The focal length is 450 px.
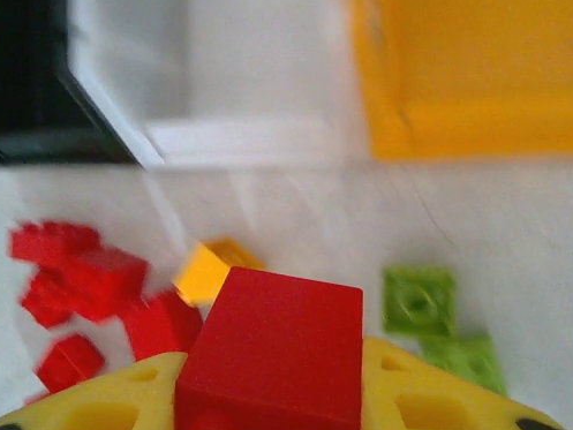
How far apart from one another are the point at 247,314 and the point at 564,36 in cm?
18.9

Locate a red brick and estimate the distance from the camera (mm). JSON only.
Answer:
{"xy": [273, 368], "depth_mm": 74}

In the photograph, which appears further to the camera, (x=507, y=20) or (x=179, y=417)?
(x=507, y=20)

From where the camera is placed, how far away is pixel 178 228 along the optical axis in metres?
0.27

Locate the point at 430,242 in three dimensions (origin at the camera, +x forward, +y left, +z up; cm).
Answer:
(22.3, -6.9, -1.3)

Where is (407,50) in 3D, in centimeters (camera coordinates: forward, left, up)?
(21.2, -5.6, 7.7)

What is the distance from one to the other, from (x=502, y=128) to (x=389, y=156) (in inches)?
1.66

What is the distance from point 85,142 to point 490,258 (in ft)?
0.69

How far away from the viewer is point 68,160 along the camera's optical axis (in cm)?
25.2

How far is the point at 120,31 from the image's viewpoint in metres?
0.20

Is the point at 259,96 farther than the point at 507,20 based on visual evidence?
Yes

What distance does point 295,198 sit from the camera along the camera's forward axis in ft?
0.80

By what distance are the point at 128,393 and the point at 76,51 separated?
167mm

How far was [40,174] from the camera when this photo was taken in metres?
0.30

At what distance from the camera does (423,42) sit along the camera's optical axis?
211mm

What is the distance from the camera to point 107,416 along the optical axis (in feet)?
0.23

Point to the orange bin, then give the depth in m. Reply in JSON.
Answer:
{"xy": [492, 39], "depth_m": 0.202}

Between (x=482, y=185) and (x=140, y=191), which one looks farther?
(x=140, y=191)

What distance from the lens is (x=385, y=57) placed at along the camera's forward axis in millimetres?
152
